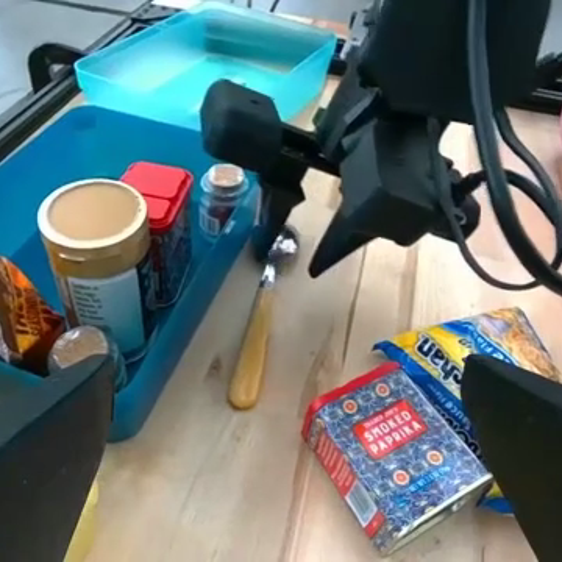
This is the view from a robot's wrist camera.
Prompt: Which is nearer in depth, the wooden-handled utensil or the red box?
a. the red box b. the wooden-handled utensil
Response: a. the red box

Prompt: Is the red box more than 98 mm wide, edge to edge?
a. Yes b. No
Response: b. No

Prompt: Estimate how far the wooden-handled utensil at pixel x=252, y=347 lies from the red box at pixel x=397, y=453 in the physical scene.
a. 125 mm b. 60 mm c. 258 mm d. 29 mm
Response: a. 125 mm

